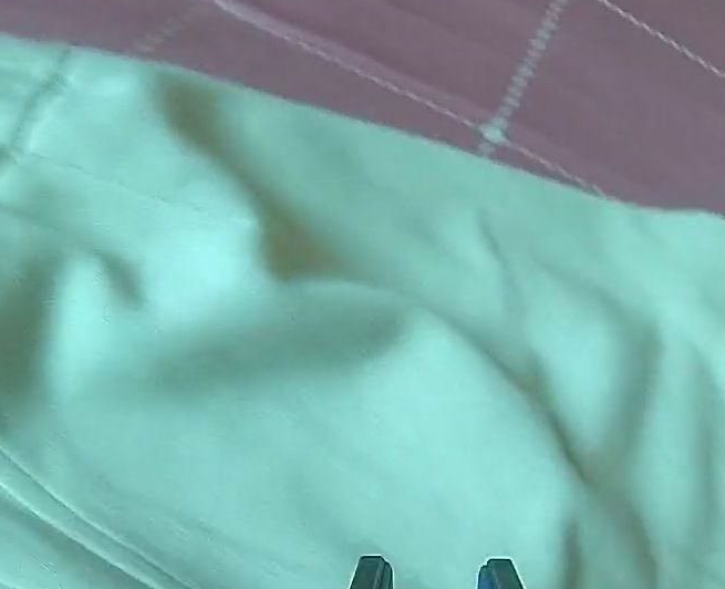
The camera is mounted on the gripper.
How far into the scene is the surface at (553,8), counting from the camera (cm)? 42.0cm.
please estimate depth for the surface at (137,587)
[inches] I'd estimate 6.9in.
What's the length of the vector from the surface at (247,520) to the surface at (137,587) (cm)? Roughly 3.8cm.
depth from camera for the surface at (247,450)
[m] Looks like 0.215m.
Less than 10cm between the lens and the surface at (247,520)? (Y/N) N
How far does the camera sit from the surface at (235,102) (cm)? Maybe 28.3cm.
